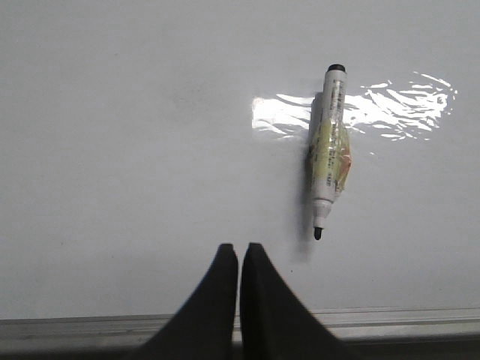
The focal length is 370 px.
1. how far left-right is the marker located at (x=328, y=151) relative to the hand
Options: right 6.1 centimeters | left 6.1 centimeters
right 6.1 centimeters
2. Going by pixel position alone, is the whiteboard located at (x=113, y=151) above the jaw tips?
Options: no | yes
yes
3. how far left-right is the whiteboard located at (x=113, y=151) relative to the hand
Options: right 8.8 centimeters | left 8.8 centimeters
left 8.8 centimeters
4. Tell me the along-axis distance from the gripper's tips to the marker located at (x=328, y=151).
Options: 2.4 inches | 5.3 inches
5.3 inches
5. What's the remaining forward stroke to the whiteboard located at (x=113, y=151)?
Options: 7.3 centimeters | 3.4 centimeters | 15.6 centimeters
15.6 centimeters
